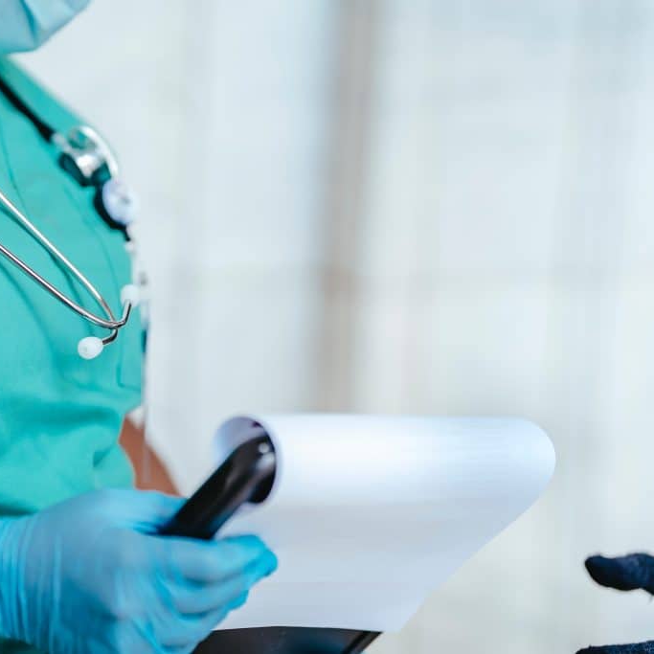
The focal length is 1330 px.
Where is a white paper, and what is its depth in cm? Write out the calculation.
Pixel: (380, 508)
Endpoints: (221, 626), (551, 444)
Size in pixels = sqrt((551 - 221)^2 + (626 - 444)^2) = 377 px
Physical size: about 22.0 cm
Depth = focal length * physical size / size in pixels = 1330 * 22.0 / 377 = 77.6 cm
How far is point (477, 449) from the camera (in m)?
0.78
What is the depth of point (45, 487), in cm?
91.8
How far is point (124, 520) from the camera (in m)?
0.79
